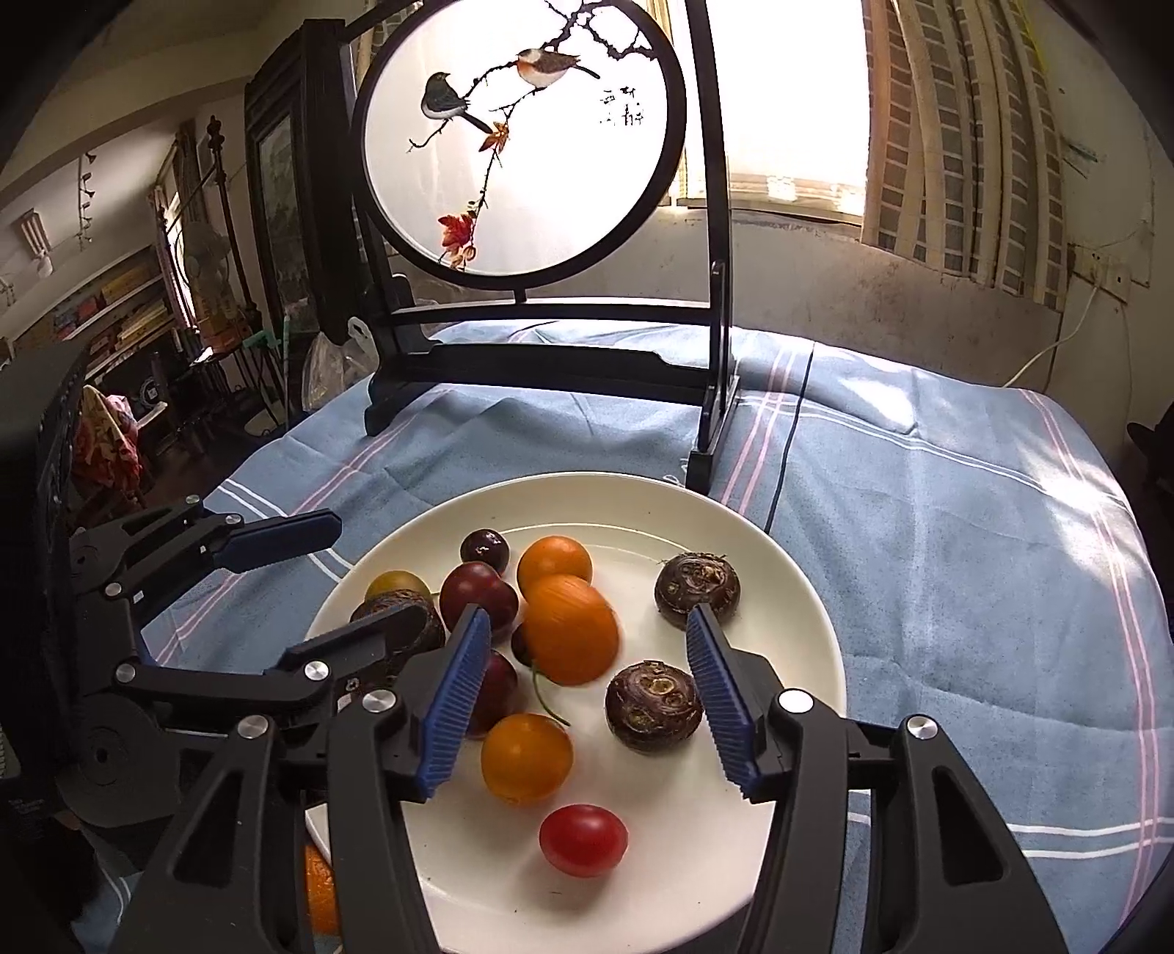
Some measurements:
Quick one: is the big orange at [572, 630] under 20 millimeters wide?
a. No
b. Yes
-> a
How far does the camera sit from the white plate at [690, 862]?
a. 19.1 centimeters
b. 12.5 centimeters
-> b
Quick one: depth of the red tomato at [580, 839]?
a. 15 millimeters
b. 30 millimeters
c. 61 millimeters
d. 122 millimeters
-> d
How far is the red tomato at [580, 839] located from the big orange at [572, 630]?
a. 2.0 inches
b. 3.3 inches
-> b
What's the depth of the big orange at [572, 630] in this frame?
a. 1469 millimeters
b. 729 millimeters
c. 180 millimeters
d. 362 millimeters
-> c
